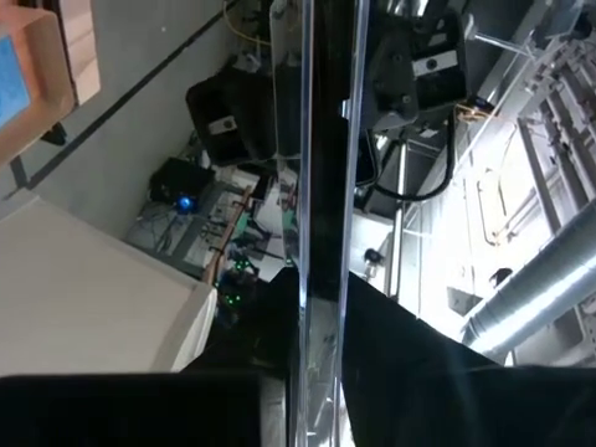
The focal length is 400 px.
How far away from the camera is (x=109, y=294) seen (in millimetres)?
339

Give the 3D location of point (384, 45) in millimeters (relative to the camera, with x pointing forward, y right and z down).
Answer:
(233, 50, -103)

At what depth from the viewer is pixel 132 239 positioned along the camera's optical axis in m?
3.608

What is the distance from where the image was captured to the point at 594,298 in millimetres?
2203

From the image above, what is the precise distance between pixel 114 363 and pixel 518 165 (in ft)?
13.712

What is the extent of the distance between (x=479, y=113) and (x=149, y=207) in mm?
3762

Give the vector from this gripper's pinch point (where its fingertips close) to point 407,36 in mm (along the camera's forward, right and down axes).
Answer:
(132, 59, -129)

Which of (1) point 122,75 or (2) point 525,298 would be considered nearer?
(2) point 525,298

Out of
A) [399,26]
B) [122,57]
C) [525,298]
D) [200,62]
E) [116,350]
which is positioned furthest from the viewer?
[200,62]

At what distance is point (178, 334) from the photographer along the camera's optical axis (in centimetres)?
33.4

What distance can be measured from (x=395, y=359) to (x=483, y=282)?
3.864 m

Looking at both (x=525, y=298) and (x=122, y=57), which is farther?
(x=122, y=57)

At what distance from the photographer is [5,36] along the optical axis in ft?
1.859

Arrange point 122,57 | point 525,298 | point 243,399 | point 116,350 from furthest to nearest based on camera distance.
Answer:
point 122,57 > point 525,298 > point 116,350 > point 243,399

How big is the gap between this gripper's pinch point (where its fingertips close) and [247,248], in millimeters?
4136

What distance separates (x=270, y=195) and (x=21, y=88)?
12.916 feet

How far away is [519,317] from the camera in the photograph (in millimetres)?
2336

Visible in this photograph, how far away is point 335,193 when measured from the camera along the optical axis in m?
0.081

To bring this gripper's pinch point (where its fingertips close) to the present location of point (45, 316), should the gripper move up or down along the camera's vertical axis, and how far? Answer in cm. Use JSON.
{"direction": "down", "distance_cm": 5.6}

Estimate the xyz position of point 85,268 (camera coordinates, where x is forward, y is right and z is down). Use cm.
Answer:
(34.6, -18.7, 4.0)

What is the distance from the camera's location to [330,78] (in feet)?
0.246

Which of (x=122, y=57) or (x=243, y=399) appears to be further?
(x=122, y=57)

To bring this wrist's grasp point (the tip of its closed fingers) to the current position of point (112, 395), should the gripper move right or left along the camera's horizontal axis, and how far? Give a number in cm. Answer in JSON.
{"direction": "left", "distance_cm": 2.3}

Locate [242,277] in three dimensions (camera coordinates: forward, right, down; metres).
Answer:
(4.097, -0.567, 0.548)

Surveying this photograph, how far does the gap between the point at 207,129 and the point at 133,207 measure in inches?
139.65

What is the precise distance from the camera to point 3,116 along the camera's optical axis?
62.9 cm

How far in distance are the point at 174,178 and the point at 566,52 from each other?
12.163 feet
